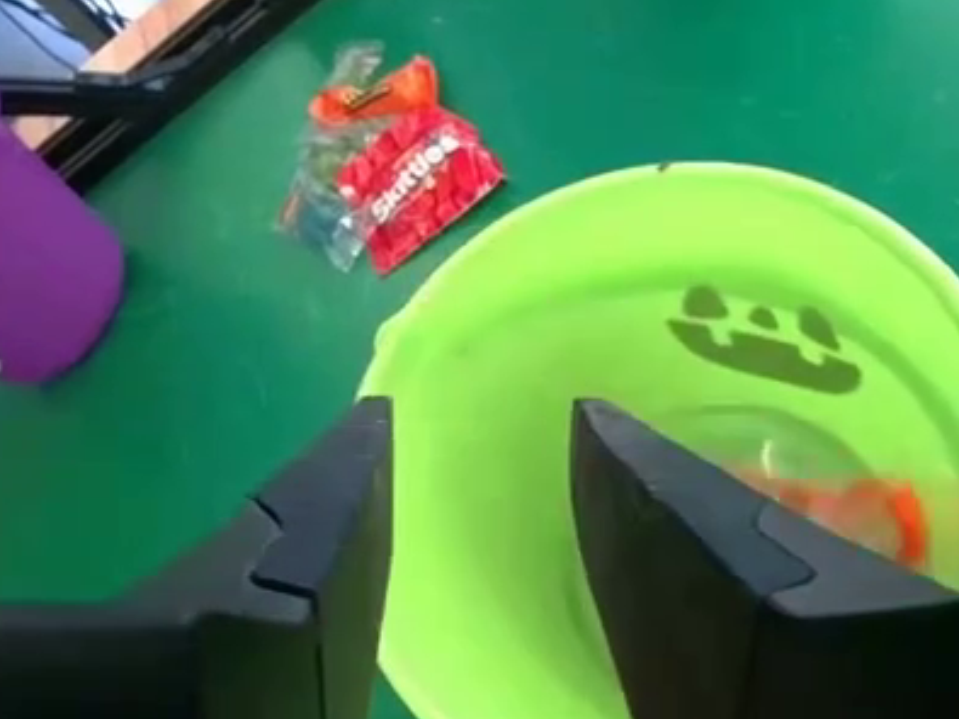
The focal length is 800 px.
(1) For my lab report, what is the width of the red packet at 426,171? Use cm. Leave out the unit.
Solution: 7.9
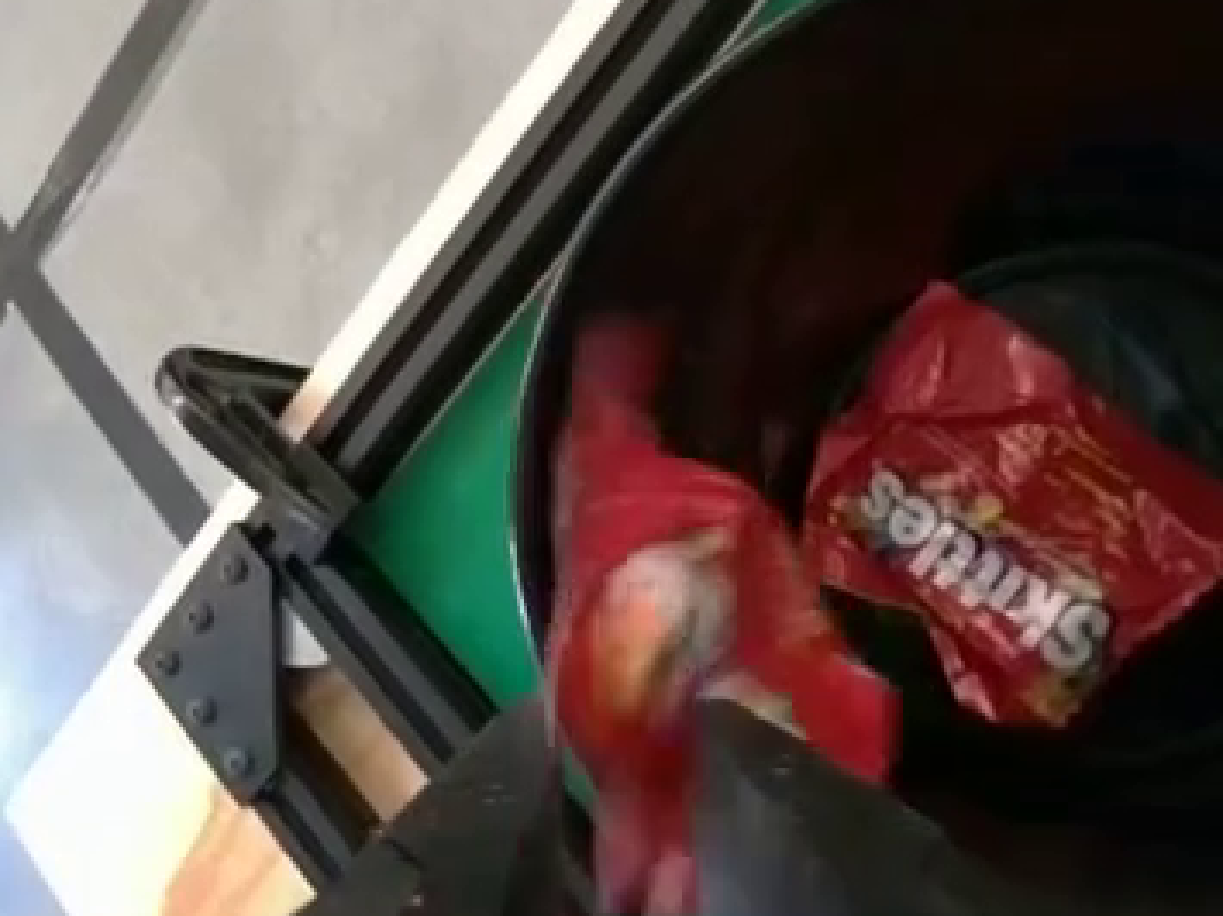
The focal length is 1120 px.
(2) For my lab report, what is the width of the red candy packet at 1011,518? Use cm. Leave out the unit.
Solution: 7.7
